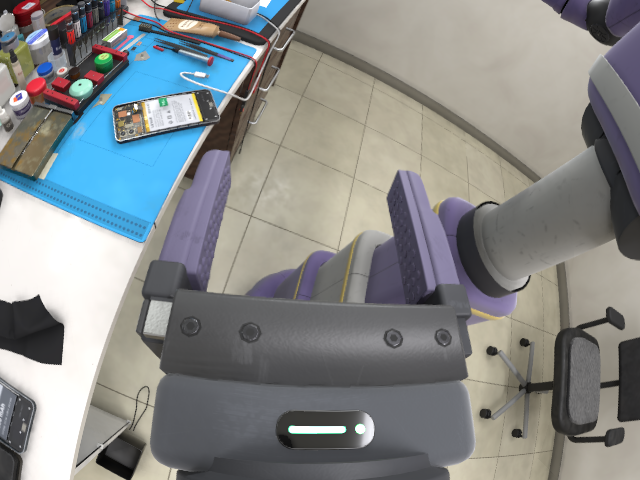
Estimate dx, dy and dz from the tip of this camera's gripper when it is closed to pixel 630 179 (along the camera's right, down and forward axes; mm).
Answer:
(233, -18, 30)

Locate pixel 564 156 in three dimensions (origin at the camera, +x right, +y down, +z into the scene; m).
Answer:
(1.979, -0.676, 2.033)

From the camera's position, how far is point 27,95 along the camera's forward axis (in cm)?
31.7

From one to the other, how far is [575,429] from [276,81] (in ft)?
7.516

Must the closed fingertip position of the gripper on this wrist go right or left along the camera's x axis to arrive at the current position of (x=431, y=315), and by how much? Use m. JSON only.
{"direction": "right", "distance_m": 0.030}

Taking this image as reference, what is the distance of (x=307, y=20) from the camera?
1.712 meters

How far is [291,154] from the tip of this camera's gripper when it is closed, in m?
1.406

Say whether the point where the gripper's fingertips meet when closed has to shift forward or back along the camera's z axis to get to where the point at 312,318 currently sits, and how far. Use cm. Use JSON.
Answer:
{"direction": "back", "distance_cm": 5.8}

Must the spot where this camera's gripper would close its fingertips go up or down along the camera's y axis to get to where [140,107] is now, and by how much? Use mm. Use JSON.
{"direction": "up", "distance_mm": 174}

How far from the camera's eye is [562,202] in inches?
9.52

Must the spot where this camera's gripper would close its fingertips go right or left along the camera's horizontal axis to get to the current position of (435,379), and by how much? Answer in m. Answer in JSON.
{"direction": "right", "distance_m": 0.028}

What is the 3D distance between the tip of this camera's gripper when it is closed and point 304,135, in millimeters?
1509

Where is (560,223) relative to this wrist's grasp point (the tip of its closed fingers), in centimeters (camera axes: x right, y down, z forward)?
(23.1, 1.1, 11.9)

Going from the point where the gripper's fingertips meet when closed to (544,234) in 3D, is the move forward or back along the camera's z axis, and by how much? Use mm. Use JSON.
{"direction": "forward", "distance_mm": 138}

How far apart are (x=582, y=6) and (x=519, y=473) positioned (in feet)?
6.978

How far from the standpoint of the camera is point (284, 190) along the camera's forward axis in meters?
1.389

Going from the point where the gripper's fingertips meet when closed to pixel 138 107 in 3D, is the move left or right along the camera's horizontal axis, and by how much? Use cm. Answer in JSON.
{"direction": "left", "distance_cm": 27.0}

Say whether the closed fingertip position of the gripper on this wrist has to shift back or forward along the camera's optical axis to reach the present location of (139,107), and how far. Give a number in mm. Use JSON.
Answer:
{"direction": "forward", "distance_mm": 279}

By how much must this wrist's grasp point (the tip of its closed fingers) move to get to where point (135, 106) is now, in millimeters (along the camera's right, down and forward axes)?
(-273, -173, 273)
